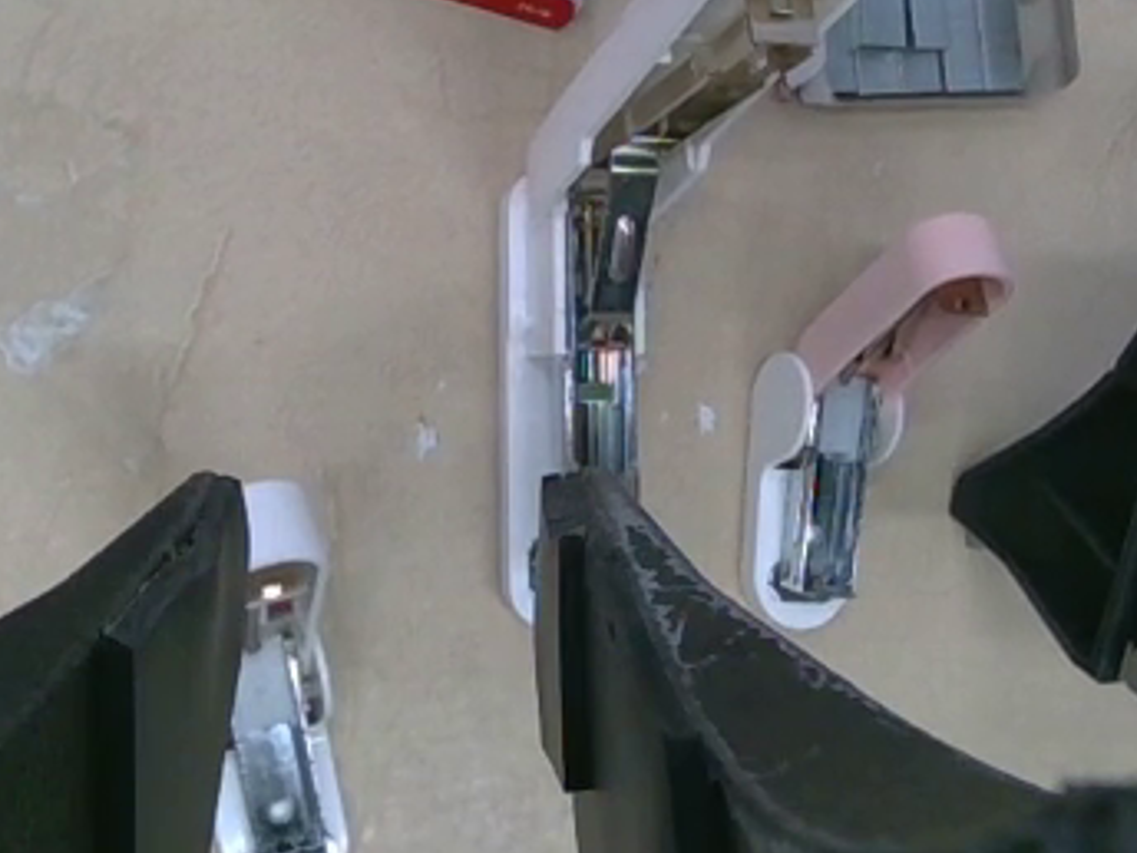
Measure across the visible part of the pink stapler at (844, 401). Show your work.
Physical size ≈ 3.5 cm
Endpoints: (768, 362), (900, 431)
Size in pixels = √((900 - 768)² + (431 - 362)²) = 149 px
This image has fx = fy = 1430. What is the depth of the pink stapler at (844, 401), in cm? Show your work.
Distance = focal length · physical size / size in pixels = 1430 · 3.5 / 149 = 33.6 cm
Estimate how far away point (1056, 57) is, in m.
0.373
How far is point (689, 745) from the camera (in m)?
0.078
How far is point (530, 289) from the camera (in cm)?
32.6
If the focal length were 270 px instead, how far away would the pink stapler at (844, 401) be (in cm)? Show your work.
Distance = focal length · physical size / size in pixels = 270 · 3.5 / 149 = 6.3 cm
